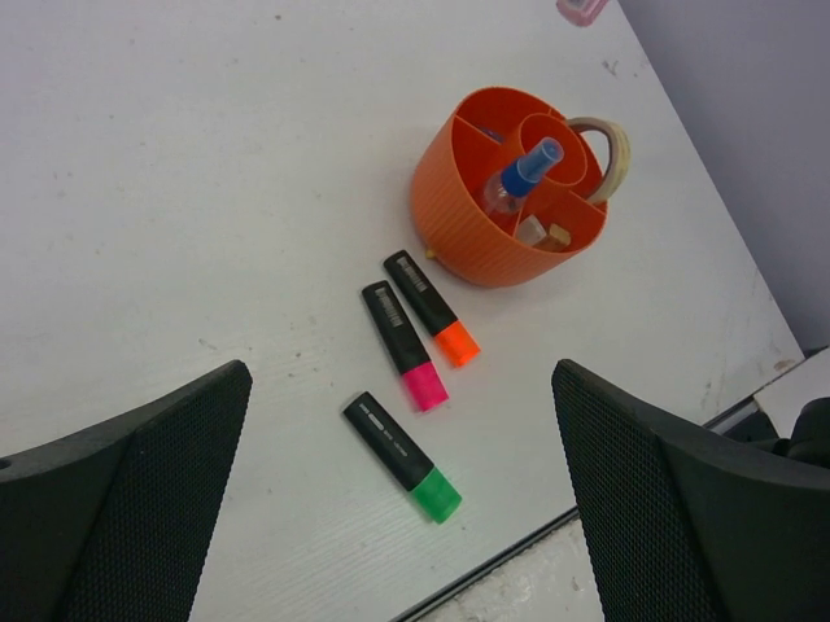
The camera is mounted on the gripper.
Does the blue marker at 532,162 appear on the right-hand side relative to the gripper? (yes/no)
Yes
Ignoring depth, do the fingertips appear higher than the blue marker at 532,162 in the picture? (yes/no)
No.
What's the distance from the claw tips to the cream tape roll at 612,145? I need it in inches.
roughly 12.8 inches
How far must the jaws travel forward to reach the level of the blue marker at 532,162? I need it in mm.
199 millimetres.
